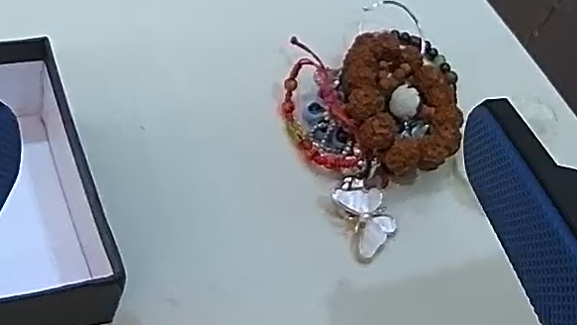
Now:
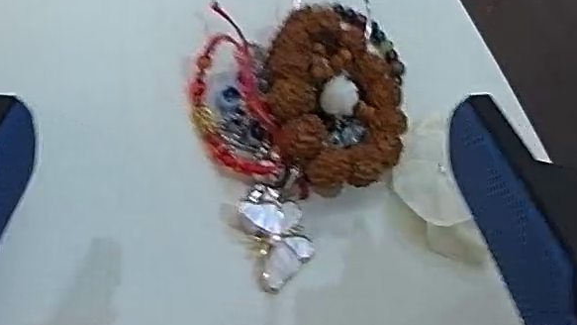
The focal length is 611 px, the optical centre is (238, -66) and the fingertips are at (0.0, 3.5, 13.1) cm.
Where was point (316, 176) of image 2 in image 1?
[392, 163]
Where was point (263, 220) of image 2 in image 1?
[353, 203]
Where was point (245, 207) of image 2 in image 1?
[337, 194]
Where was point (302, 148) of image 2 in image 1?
[378, 140]
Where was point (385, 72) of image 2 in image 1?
[440, 79]
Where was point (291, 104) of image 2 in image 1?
[366, 106]
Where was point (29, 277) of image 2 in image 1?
[163, 265]
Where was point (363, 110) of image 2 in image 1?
[425, 110]
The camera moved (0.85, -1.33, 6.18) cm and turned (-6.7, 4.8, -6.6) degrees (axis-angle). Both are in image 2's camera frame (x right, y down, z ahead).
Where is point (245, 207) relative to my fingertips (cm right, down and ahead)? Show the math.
In image 1: (337, 194)
Lens distortion: large, but it has little effect on this depth
Corrected for the turn = (337, 194) rotated by (6.7, -4.8, 6.6) degrees = (257, 118)
Parallax in y = 118 - 207 = -89 px
Pixels from centre = 118 - (-66) = 184 px
Depth = (focal length · move down - pixels from centre · move ahead) / parallax = (611 · (-1.33) - 184 · 6.18) / (-89) = (-812.63 - 1137.12) / (-89) = -1949.75 / (-89) = 21.9 cm
Right of the camera ≈ 0.3 cm
Down from the camera ≈ 10.5 cm
From the fingertips = (right, down, depth) - fingertips = (0.3, 10.5, 21.9) - (0.0, 3.5, 13.1) = (0.3, 7.0, 8.8) cm
Between the fingers? no
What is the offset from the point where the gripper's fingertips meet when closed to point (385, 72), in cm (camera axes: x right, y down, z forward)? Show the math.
In image 1: (440, 79)
Lens distortion: too large to triangulate
Estimated depth ≈ 29.1 cm
Right of the camera ≈ 7.3 cm
Down from the camera ≈ 6.8 cm
From the fingertips = (right, down, depth) - fingertips = (7.3, 6.8, 29.1) - (0.0, 3.5, 13.1) = (7.3, 3.3, 16.0) cm
Between the fingers? no
